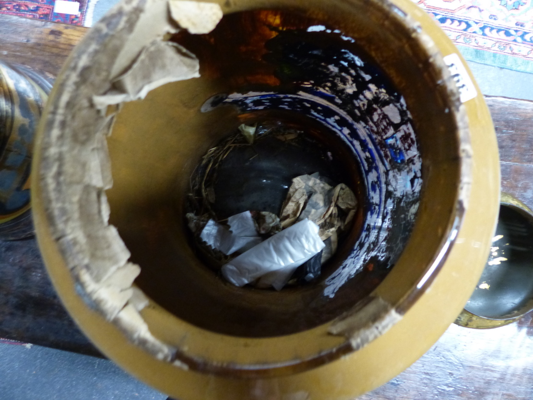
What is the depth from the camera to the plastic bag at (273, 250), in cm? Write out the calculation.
Opposite edges: (227, 281), (318, 226)
Actual span across the view ≈ 17.3 cm
Apparent span = sqrt((318 - 227)^2 + (281 - 226)^2) = 106 px
Focal length ≈ 330 px
Depth = focal length * actual span / apparent span = 330 * 17.3 / 106 = 53.9 cm
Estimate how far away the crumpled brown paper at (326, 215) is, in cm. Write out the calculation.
Opposite edges: (355, 197), (321, 262)
Actual span across the view ≈ 13.4 cm
Apparent span = sqrt((355 - 321)^2 + (262 - 197)^2) = 73 px
Depth = focal length * actual span / apparent span = 330 * 13.4 / 73 = 60.6 cm
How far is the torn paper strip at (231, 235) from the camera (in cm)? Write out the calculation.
Opposite edges: (202, 240), (256, 228)
Actual span across the view ≈ 9.9 cm
Apparent span = sqrt((256 - 202)^2 + (240 - 228)^2) = 55 px
Depth = focal length * actual span / apparent span = 330 * 9.9 / 55 = 59.4 cm
